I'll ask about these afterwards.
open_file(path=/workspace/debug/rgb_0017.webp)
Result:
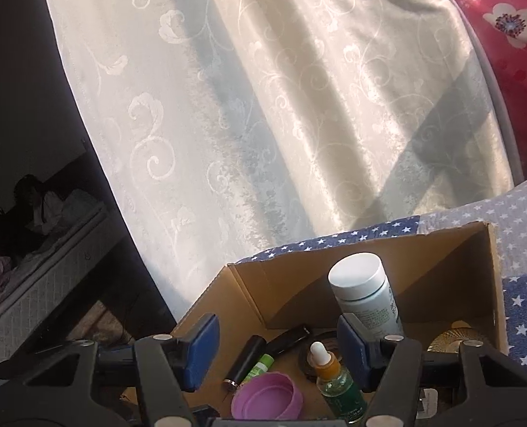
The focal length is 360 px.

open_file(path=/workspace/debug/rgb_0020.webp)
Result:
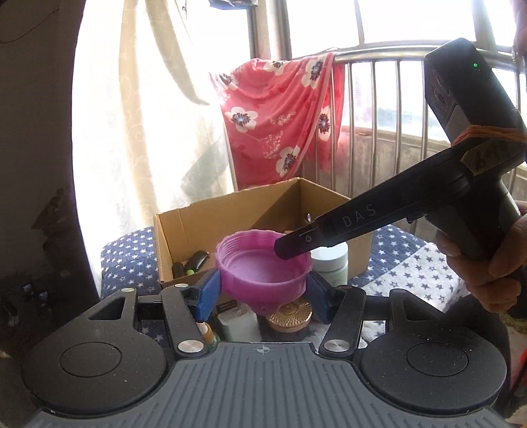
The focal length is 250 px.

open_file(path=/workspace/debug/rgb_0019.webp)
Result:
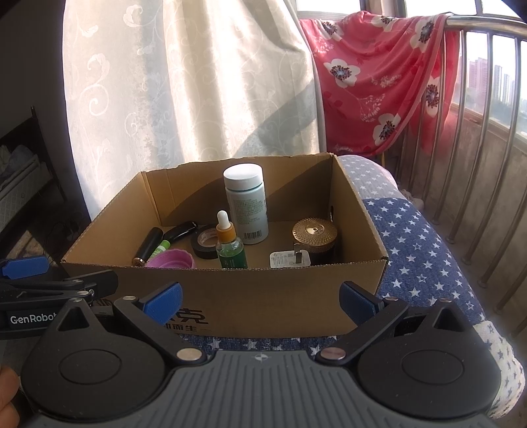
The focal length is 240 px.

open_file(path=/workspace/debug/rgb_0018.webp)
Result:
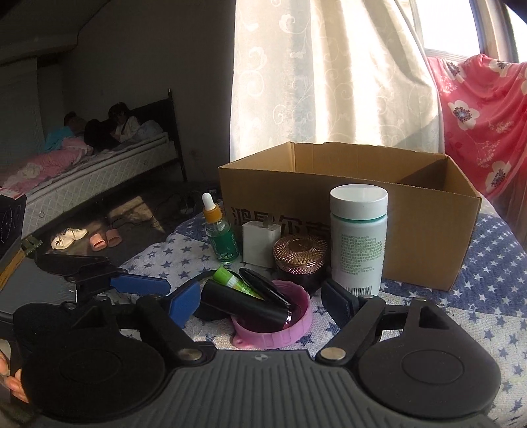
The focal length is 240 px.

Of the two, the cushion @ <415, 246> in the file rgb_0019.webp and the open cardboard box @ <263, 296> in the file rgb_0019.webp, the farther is the cushion.
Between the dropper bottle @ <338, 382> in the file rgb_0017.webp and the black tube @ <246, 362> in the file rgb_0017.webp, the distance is 158 millimetres.
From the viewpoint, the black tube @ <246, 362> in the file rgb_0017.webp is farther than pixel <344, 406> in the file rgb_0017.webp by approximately 131 millimetres.
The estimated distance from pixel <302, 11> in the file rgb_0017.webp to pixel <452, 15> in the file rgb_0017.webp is 450 millimetres.
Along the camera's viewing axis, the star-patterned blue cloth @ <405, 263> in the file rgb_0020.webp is 353 millimetres out.
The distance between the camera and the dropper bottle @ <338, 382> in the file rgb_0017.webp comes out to 268 millimetres.
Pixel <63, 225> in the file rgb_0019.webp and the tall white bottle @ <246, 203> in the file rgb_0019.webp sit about 1809 millimetres from each other.
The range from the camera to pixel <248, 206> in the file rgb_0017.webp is 726 millimetres.
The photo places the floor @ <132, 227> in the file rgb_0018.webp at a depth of 1598 millimetres.
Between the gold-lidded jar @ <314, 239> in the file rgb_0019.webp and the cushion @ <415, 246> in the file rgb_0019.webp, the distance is 162 millimetres.
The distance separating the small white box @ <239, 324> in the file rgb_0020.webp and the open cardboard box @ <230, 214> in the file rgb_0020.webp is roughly 209 millimetres.
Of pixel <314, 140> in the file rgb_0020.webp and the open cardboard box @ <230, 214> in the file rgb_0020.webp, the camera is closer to the open cardboard box @ <230, 214> in the file rgb_0020.webp.
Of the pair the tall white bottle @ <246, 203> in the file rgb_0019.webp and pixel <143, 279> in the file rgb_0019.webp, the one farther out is the tall white bottle @ <246, 203> in the file rgb_0019.webp.
